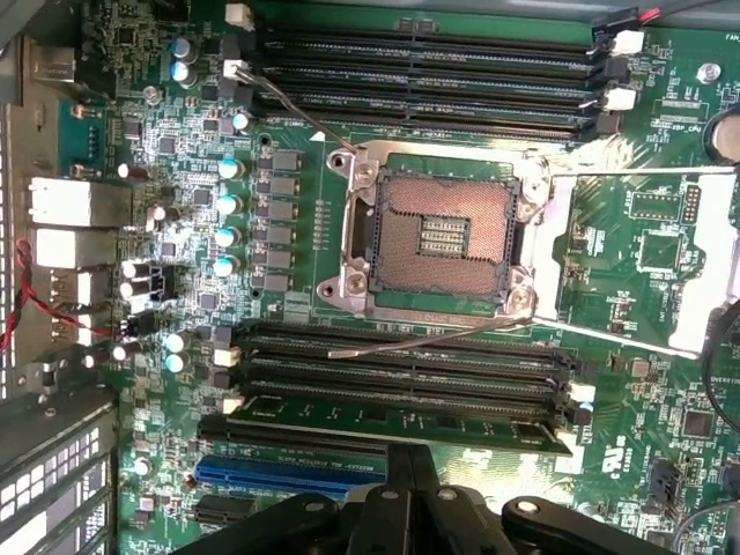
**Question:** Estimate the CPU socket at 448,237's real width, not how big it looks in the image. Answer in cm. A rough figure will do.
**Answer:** around 9 cm

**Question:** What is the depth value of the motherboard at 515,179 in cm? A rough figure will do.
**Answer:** around 19 cm

